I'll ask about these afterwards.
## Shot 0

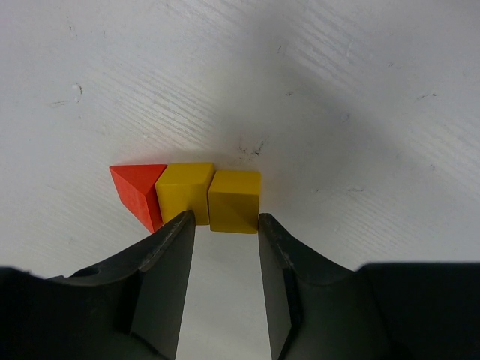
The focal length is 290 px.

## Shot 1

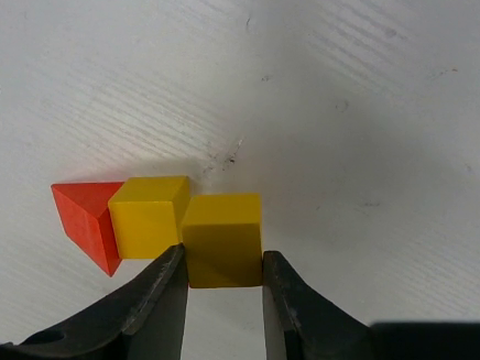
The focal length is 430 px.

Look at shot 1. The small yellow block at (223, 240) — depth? 14.1cm
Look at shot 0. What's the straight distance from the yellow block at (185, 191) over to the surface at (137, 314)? 7.7cm
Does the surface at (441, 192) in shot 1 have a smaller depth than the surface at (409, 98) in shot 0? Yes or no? No
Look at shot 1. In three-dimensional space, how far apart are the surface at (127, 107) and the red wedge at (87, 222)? 4.6cm
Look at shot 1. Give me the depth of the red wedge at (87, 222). 16.0cm
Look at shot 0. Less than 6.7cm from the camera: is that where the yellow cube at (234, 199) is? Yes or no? No
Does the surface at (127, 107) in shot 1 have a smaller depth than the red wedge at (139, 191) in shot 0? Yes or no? No
